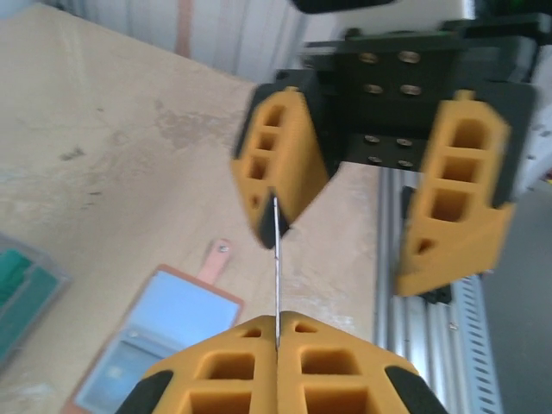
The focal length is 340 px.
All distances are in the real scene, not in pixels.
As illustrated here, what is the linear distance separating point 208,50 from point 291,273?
526 mm

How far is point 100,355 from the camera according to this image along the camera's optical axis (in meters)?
0.31

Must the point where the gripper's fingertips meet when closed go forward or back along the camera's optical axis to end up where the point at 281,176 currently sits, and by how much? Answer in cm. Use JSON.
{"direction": "forward", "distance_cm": 4.3}

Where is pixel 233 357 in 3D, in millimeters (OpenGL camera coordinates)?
(-8, -33, -71)

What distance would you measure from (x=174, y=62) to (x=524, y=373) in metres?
0.73

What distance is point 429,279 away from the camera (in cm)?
10.6

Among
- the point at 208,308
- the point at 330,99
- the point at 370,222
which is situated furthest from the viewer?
the point at 370,222

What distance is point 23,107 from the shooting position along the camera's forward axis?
469mm

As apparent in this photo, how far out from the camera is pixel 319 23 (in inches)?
24.41

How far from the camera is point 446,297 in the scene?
17.47 inches

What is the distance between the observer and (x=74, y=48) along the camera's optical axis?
1.907 ft

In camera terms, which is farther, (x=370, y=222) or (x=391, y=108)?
(x=370, y=222)

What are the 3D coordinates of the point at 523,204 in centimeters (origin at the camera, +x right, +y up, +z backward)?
(48.5, 0.0, -64.1)

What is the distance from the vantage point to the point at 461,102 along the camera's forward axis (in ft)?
0.36

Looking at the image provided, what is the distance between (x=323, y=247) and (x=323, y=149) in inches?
11.93

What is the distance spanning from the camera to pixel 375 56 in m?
0.13

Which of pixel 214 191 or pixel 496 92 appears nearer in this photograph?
pixel 496 92

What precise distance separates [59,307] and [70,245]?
0.07 meters

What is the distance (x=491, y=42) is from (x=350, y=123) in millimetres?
66

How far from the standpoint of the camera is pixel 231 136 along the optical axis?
1.791ft

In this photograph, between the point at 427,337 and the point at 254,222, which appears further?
the point at 427,337

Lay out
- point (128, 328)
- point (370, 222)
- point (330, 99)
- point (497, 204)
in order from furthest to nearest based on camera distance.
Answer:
1. point (370, 222)
2. point (128, 328)
3. point (330, 99)
4. point (497, 204)

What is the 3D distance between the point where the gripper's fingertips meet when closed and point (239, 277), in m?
0.31

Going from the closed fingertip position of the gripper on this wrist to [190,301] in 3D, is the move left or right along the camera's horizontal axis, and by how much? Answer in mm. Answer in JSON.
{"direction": "left", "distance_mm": 88}

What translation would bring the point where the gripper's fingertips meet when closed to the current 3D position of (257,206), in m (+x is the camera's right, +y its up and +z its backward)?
(-0.007, 0.034, -0.045)

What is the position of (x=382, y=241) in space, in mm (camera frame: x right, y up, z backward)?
(160, -53, -488)

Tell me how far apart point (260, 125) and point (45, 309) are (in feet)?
1.01
